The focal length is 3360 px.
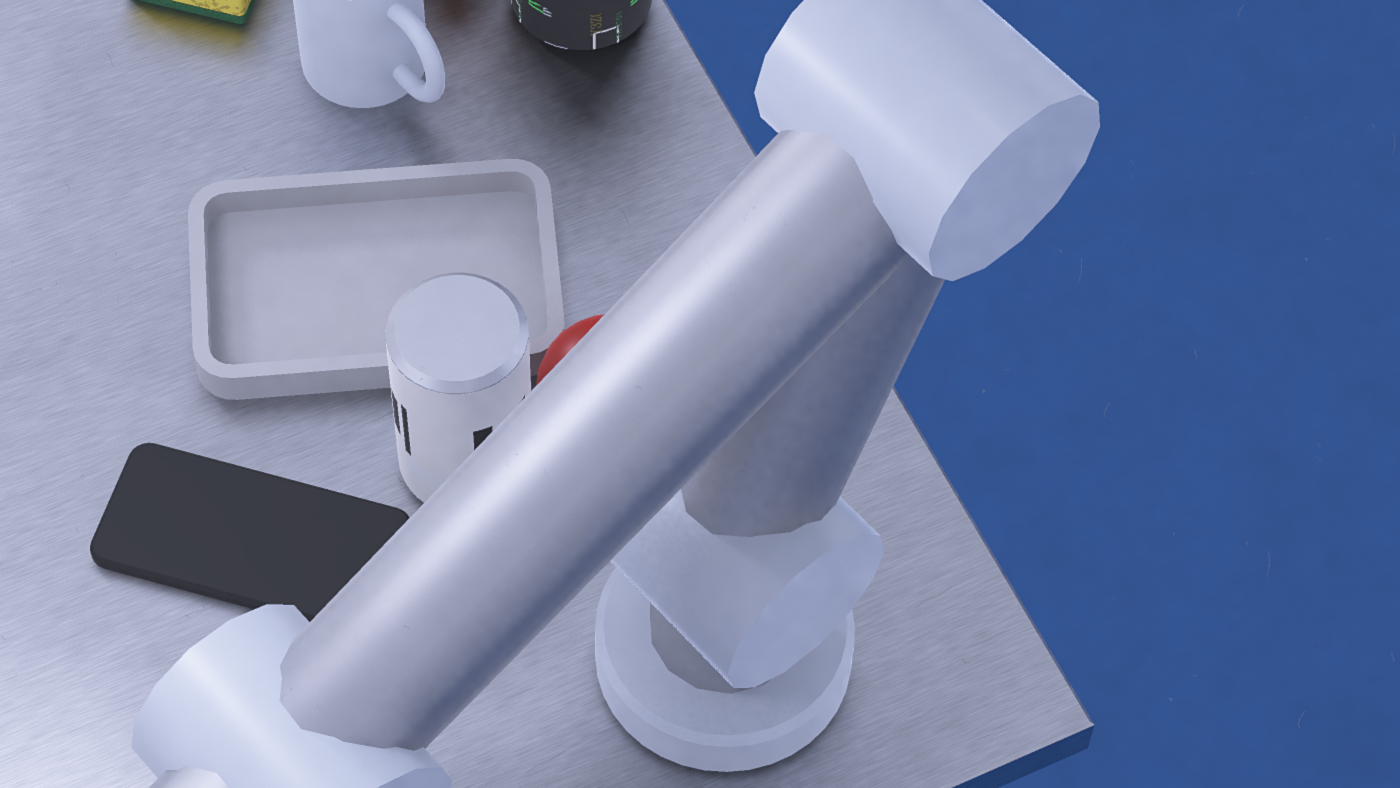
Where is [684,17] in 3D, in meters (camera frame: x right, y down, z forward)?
(-0.014, -0.332, 2.963)

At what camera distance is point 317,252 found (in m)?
1.708

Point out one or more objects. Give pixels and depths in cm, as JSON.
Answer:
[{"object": "can", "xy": [453, 372], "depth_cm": 153.4}, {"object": "phone", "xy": [236, 531], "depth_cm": 161.8}]

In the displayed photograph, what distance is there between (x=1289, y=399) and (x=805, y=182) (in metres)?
1.537

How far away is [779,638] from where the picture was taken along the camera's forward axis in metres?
1.474

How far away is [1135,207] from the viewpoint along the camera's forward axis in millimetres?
2869

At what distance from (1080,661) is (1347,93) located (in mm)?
618

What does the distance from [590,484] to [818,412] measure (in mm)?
110

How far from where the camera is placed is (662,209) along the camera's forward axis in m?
1.731

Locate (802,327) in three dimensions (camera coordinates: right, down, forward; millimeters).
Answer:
(40, -26, 1322)

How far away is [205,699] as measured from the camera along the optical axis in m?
1.388

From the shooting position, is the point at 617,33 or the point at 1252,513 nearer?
the point at 617,33

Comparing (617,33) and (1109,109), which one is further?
(1109,109)

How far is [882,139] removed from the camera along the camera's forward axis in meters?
1.284

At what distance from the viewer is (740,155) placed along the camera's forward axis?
5.739 feet

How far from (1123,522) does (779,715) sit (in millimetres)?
1205

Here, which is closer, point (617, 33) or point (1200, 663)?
point (617, 33)

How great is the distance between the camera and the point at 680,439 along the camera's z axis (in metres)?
1.336
